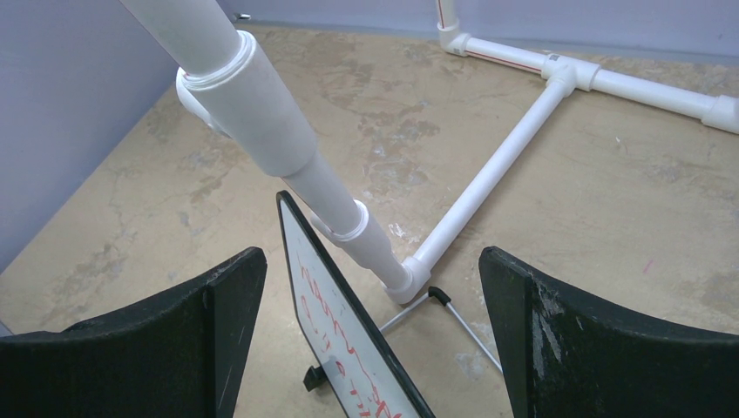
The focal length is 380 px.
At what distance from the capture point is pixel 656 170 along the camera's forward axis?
0.415 m

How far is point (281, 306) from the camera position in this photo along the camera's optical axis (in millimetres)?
459

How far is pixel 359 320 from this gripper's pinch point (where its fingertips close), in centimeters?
6.8

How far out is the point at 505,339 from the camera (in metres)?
0.122

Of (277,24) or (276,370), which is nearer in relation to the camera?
(276,370)

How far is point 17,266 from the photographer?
631mm

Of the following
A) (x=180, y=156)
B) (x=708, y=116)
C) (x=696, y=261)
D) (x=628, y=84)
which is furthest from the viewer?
(x=180, y=156)

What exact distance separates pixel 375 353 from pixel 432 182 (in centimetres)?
31.4

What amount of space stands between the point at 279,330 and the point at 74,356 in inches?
16.21

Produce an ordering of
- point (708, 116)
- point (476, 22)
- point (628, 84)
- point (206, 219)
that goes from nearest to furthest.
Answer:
point (708, 116), point (628, 84), point (206, 219), point (476, 22)

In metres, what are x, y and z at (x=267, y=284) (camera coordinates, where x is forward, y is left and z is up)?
(0.480, 0.139, -0.089)

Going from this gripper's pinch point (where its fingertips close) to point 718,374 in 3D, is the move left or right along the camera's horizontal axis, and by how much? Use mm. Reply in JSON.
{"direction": "right", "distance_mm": 47}

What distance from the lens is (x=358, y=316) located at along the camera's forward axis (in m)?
0.208

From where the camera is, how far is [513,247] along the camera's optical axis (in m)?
0.416

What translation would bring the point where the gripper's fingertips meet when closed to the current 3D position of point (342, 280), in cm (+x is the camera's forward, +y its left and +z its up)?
(7.1, 1.8, -1.2)

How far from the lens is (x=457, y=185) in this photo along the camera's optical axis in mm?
476

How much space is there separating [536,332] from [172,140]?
74.2 cm

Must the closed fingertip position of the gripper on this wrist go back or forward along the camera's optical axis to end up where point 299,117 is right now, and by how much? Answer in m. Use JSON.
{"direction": "forward", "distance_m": 0.031}

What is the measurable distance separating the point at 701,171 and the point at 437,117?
0.312 meters

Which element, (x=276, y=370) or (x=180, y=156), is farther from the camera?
(x=180, y=156)

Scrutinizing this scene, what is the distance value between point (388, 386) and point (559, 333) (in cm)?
14.1

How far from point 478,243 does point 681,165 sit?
0.236 m

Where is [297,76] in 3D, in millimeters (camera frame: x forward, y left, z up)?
(683, 143, 250)

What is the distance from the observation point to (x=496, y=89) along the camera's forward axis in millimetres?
537

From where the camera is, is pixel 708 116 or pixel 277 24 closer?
pixel 708 116

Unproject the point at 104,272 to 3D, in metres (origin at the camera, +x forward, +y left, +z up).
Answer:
(0.572, 0.416, -0.088)

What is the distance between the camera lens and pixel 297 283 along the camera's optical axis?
341 millimetres
